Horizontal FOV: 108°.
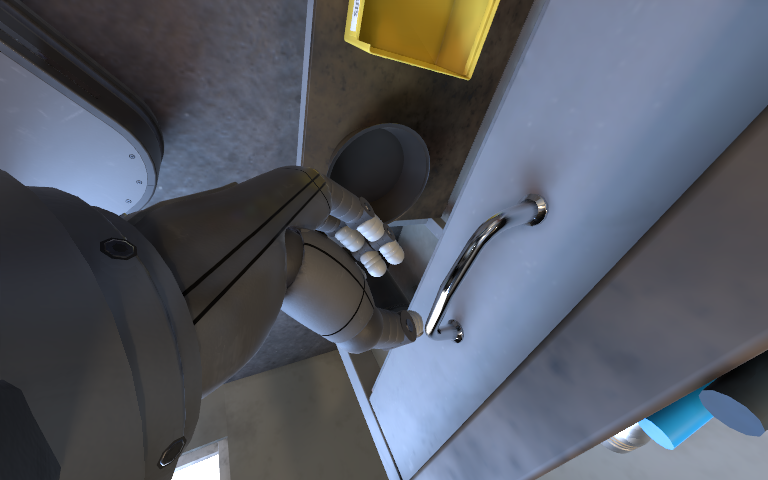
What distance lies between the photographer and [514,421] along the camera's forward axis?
5.49 inches

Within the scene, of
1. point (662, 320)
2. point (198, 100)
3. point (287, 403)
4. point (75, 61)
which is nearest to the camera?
point (662, 320)

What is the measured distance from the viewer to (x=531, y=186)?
0.586ft

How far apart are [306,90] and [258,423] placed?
4.848 feet

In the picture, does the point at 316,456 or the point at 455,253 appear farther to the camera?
the point at 316,456

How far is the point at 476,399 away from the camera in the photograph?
23.7cm

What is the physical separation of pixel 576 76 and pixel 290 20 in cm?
76.0

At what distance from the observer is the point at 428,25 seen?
1.919ft

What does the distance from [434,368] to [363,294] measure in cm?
23.2

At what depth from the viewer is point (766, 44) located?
100 millimetres

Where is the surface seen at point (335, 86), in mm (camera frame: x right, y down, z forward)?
(-101, -318, 580)

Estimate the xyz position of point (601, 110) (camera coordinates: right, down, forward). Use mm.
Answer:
(111, -66, 143)

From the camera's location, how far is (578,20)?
148 millimetres

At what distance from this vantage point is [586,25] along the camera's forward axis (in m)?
0.145

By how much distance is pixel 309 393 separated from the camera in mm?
1505

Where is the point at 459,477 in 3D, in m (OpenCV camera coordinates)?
(0.048, 0.152, 0.179)

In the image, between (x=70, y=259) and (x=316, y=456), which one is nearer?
(x=70, y=259)

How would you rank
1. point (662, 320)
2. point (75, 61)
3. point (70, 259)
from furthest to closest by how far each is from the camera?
point (75, 61) → point (662, 320) → point (70, 259)

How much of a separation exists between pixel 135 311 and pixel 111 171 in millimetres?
660

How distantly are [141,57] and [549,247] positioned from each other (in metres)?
0.854

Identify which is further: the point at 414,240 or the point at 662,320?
the point at 414,240

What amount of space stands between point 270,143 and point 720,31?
34.63 inches

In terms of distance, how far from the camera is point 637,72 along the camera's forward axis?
13.0 cm
